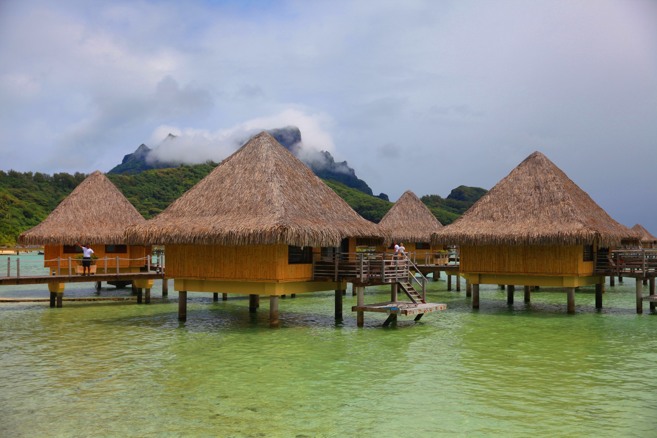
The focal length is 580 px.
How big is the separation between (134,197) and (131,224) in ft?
163

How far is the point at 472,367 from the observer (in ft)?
44.6

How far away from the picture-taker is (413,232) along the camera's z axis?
40.6 metres

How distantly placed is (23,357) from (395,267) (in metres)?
11.5

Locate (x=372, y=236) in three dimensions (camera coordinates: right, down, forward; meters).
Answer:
(1.64, 0.65, 21.52)

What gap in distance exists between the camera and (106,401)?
10.6 meters

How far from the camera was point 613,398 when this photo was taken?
36.0 feet

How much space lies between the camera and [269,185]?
19984mm

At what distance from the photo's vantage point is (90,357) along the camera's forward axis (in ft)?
48.1

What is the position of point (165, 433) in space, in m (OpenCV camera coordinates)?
(-2.53, 3.33, 8.95)

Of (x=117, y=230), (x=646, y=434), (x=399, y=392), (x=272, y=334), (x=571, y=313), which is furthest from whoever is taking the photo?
(x=117, y=230)

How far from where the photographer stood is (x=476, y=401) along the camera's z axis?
1076 centimetres

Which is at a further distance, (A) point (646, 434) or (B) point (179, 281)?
(B) point (179, 281)

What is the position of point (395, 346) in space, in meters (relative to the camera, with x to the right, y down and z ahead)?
(1.89, 3.60, 16.30)

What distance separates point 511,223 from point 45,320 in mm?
18682

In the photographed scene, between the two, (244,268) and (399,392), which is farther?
(244,268)

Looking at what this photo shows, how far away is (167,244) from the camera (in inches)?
811

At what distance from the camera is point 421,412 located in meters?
10.1

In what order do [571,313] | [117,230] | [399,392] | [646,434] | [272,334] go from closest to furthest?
[646,434] → [399,392] → [272,334] → [571,313] → [117,230]

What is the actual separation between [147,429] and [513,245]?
58.2 ft

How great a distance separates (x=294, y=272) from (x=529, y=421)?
10602 millimetres

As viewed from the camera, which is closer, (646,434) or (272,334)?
(646,434)

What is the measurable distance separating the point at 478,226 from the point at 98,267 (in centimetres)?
1858
